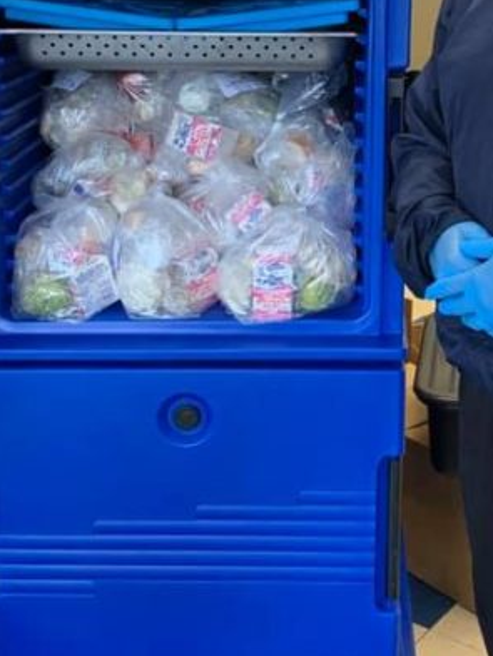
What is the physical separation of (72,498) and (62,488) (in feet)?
0.06

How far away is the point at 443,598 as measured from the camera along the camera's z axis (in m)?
2.15

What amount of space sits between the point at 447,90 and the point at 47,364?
1.97 ft

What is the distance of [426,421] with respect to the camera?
2458 millimetres

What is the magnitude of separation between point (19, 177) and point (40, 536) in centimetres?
47

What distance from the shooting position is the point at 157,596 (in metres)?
1.49

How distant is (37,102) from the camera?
1.48 meters

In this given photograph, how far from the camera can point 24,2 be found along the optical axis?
3.93 ft

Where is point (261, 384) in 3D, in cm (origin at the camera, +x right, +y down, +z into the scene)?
(2, 7, 136)

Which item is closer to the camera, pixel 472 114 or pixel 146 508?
pixel 472 114

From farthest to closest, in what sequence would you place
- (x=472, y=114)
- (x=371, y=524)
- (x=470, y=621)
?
1. (x=470, y=621)
2. (x=371, y=524)
3. (x=472, y=114)

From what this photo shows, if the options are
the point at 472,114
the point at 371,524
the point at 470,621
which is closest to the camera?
the point at 472,114

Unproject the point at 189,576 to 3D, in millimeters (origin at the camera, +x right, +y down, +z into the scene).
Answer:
(-73, 326, 1477)

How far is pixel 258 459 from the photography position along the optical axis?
4.61ft

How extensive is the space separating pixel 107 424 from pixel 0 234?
28cm

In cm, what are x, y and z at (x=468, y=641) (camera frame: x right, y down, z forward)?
(41, 57, 202)

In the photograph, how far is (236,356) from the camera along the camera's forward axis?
1348 millimetres

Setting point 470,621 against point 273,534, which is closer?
point 273,534

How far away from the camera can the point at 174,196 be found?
145 centimetres

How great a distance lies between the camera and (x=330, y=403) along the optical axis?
4.48 feet

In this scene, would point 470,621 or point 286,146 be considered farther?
point 470,621

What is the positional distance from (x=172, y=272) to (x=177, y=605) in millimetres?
450

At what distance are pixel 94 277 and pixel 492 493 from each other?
1.87 ft
